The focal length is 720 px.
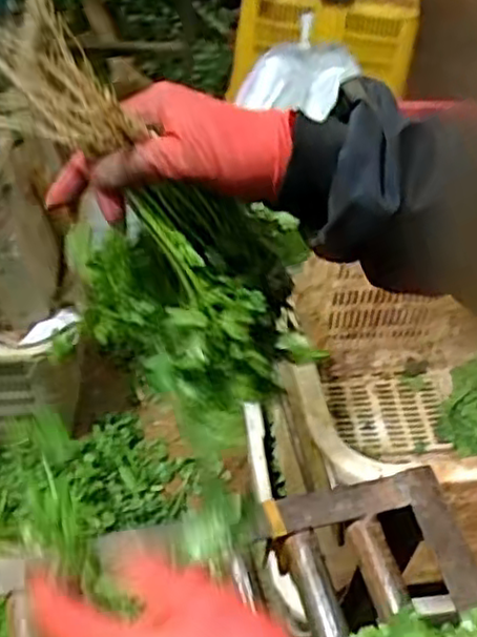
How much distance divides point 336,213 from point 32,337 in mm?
896

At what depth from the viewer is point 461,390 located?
1.14 meters

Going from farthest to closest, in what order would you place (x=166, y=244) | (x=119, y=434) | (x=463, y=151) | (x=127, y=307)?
(x=119, y=434)
(x=127, y=307)
(x=166, y=244)
(x=463, y=151)

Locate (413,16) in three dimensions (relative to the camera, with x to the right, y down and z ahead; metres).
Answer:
(0.378, -0.646, 1.618)

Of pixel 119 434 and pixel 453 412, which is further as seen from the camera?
pixel 119 434

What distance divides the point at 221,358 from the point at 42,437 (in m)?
1.01

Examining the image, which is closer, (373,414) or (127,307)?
(127,307)

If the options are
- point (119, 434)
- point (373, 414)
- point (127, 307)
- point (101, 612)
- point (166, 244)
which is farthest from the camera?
point (119, 434)

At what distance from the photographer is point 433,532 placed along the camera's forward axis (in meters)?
0.49

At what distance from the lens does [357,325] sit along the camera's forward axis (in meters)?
1.14

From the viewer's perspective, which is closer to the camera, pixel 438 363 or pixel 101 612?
pixel 101 612

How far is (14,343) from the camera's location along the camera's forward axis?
3.868ft

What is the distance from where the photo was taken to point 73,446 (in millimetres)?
1357

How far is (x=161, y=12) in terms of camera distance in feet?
8.79

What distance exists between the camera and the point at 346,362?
1165 millimetres

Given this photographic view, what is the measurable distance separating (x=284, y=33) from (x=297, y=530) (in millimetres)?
1500

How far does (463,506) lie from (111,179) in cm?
50.3

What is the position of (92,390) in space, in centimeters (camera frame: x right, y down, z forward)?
(-30.3, 15.1, 149.7)

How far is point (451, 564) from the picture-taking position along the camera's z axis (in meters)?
0.47

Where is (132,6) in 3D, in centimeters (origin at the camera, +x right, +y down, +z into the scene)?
(-36.8, -108.1, 265.0)

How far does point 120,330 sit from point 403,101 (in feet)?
4.44

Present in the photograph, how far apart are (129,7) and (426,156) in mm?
2500

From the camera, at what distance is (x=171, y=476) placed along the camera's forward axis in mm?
1401
